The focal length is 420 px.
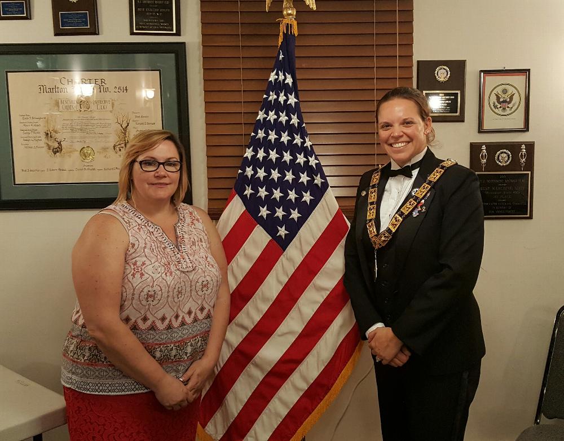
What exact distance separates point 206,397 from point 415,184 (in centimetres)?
120

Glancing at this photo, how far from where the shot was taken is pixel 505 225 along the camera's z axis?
199cm

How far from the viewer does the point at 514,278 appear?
201 centimetres

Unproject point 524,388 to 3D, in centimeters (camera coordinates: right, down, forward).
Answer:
(118, 81, 205)

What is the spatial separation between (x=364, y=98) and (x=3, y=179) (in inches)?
67.2

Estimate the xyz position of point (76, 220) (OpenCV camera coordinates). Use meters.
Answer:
(-0.97, 0.00, 1.99)

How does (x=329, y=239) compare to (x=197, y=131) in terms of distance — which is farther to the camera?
(x=197, y=131)

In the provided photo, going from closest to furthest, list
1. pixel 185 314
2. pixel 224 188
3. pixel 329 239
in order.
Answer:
pixel 185 314 < pixel 329 239 < pixel 224 188

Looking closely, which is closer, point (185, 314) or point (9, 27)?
point (185, 314)

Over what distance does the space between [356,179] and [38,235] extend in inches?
60.0

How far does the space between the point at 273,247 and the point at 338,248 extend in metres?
0.26

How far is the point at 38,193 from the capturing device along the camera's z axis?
1966mm

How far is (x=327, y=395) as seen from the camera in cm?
163

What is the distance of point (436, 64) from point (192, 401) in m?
1.73

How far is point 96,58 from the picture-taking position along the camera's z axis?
1.91m

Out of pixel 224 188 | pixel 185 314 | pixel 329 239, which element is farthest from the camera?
pixel 224 188

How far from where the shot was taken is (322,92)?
1937 millimetres

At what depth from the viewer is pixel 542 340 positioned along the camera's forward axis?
2031 mm

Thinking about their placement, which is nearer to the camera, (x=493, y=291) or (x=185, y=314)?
(x=185, y=314)

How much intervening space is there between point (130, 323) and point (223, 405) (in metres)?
0.66

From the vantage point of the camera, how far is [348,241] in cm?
162

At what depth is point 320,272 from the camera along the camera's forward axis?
166 cm

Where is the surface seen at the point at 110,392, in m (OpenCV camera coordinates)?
(-0.53, 0.53, 1.29)
